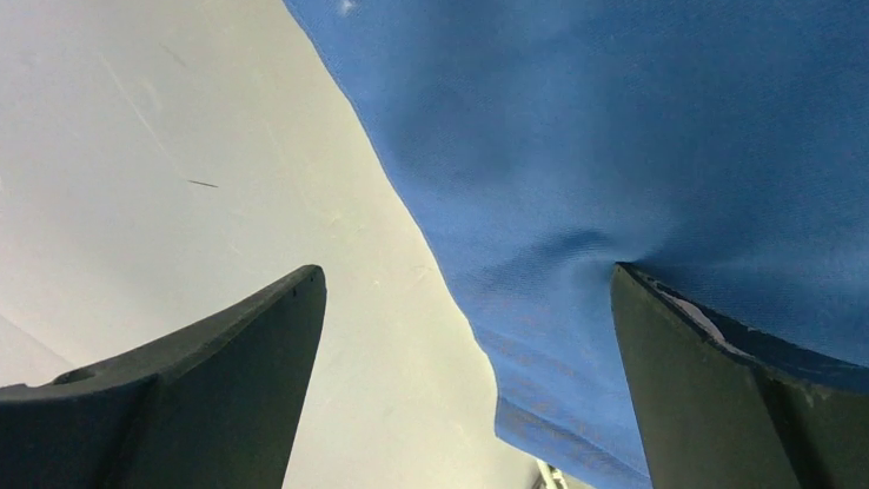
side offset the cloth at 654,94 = Right: 3.7 cm.
